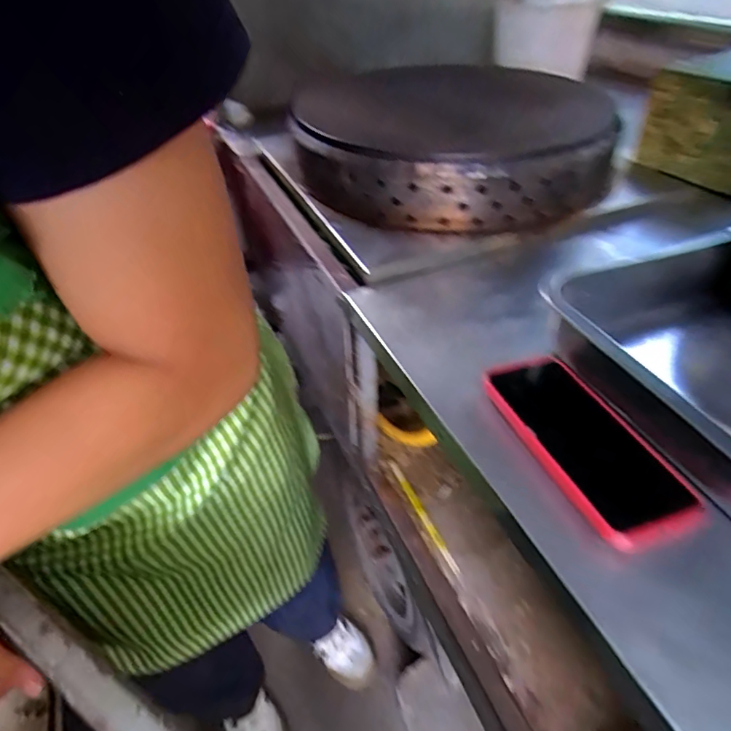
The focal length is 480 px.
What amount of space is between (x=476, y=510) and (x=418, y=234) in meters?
0.376

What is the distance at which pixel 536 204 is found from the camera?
56.2 cm

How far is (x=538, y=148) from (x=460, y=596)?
52.5 centimetres

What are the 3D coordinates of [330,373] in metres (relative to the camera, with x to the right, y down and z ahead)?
(-0.051, 0.012, 0.693)

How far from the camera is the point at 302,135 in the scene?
637 millimetres

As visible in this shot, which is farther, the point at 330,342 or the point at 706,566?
the point at 330,342

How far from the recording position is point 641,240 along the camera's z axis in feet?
1.983

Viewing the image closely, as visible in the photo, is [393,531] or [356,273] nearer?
[356,273]

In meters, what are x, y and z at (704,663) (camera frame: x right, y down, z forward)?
(0.178, 0.156, 0.251)

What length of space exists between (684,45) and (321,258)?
80.6 centimetres

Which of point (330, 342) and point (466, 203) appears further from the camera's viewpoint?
point (330, 342)

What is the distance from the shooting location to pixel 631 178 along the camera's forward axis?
66.0 cm

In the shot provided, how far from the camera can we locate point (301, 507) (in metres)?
0.583

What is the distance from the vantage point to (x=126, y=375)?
208mm

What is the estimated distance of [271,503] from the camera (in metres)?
0.517

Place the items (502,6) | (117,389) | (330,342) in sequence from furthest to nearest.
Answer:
(502,6) → (330,342) → (117,389)

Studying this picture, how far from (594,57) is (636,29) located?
21.3cm

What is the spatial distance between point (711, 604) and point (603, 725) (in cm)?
31.1

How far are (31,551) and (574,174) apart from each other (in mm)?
665

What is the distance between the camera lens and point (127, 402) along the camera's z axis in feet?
0.687

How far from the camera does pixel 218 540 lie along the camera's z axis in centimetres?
49.5

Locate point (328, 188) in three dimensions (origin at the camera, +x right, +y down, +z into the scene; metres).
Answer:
(-0.049, -0.234, 0.634)

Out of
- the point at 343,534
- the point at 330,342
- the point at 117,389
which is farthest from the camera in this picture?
the point at 343,534
